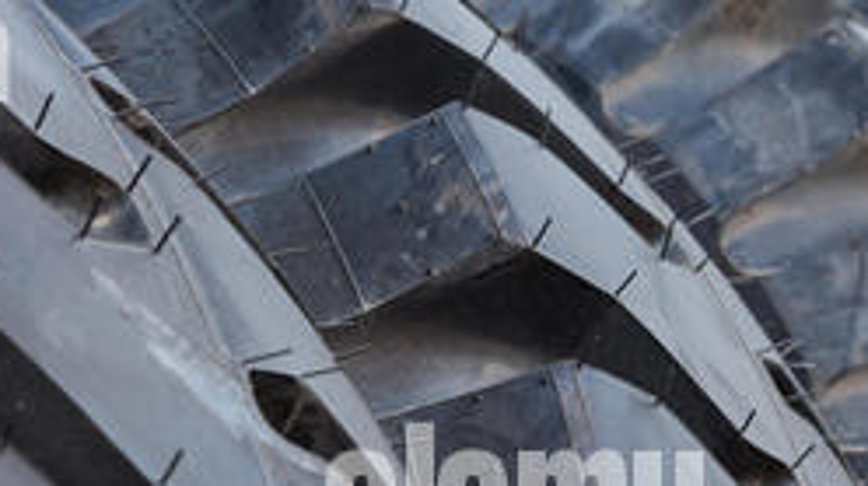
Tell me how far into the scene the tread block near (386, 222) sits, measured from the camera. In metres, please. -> 2.01 m
